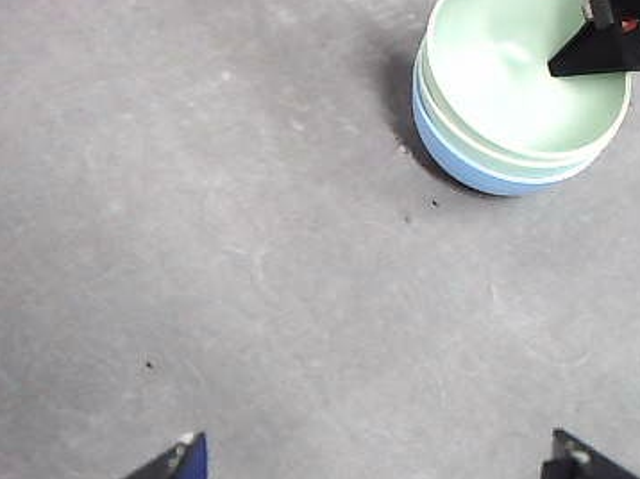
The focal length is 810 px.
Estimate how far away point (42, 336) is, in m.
0.458
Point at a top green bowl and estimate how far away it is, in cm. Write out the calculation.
Position in the image: (501, 22)
Opposite edges: (437, 3), (620, 125)
Apparent size = √((620 − 437)² + (125 − 3)²) = 220 px
Real size ≈ 14.3 cm
Depth = focal length × real size / apparent size = 810 × 14.3 / 220 = 52.6 cm
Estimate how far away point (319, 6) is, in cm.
62.9
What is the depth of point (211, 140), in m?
0.547
